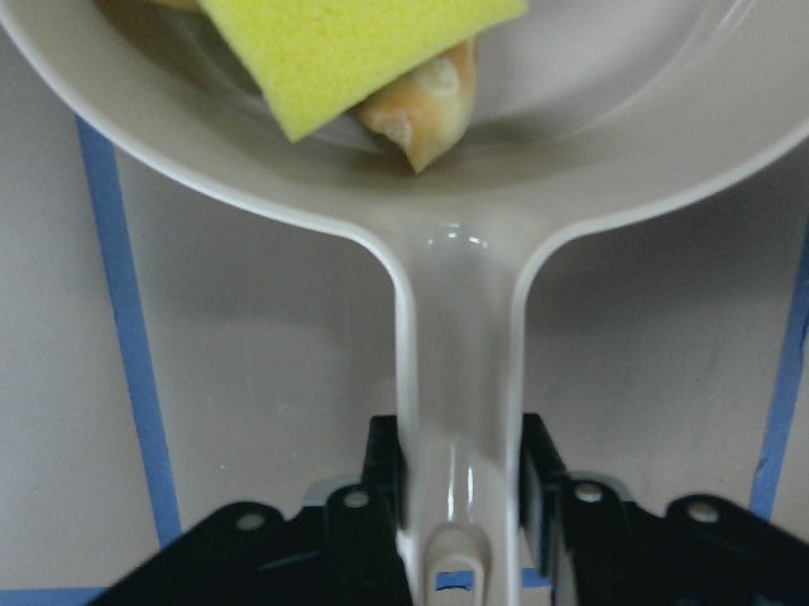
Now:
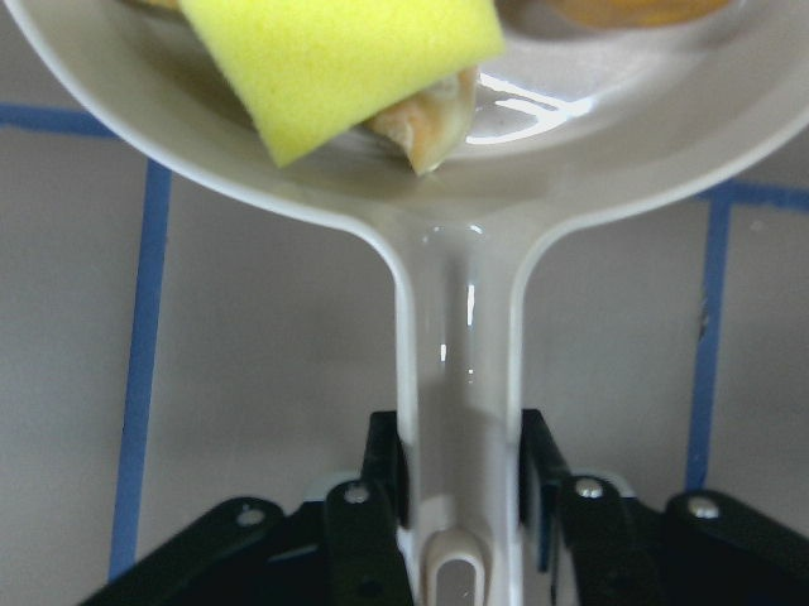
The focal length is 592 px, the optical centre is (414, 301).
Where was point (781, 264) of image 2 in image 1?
out of view
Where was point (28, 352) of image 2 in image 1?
out of view
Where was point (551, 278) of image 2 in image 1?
[630, 79]
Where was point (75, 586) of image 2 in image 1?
[111, 479]
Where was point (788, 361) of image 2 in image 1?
out of view
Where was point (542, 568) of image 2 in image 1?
on the gripper
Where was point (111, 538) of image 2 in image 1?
[136, 431]
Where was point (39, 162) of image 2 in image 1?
out of view
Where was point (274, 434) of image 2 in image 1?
[293, 310]
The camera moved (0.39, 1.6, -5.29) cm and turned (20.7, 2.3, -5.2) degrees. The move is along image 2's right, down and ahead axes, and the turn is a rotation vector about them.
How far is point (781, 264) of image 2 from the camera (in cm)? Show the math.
In image 1: out of view, so can't triangulate
Depth by eye ≈ 25.9 cm
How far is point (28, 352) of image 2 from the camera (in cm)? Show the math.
In image 1: out of view, so can't triangulate
Depth by eye ≈ 23.5 cm
